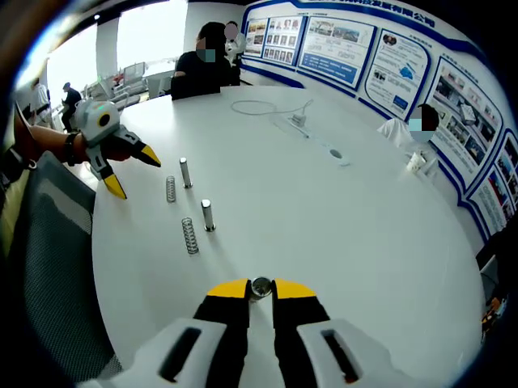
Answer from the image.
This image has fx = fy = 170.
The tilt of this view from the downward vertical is 42 deg.
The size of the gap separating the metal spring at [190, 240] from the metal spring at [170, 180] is 4.2 cm.
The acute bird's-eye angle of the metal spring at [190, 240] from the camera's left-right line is 66 deg.
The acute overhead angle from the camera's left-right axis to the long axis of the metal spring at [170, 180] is 67 deg.
